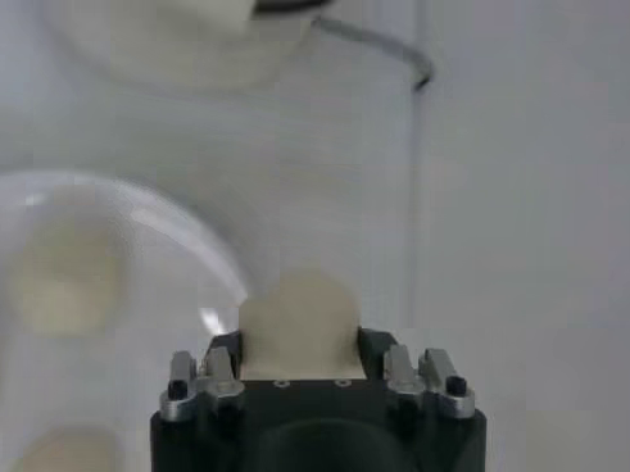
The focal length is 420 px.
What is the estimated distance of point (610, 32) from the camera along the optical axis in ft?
2.40

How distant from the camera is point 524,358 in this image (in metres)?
0.56

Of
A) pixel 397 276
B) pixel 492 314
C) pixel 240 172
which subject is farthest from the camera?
pixel 492 314

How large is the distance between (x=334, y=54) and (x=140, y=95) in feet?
0.74

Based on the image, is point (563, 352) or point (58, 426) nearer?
point (58, 426)

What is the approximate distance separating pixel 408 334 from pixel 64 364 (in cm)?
34.7

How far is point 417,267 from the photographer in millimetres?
502

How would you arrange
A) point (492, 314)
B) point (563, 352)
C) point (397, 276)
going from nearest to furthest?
point (397, 276), point (492, 314), point (563, 352)

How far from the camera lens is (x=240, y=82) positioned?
42.3cm

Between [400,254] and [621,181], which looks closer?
[400,254]

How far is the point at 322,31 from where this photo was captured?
482mm

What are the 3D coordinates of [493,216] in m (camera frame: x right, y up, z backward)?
(0.229, 0.025, -0.565)

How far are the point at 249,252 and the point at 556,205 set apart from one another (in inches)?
18.30

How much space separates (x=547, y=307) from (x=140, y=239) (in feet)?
1.75

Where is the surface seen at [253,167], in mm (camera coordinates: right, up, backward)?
(-62, 68, -421)

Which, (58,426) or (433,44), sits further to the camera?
(433,44)

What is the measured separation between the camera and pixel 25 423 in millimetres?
300

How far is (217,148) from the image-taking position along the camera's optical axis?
405 millimetres

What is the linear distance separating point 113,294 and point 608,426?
2.287 feet

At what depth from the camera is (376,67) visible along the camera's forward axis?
513mm

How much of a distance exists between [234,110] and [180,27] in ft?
0.30

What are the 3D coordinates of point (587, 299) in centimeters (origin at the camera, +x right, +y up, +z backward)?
(39.3, -9.2, -63.8)

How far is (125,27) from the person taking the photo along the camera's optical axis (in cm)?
37.0
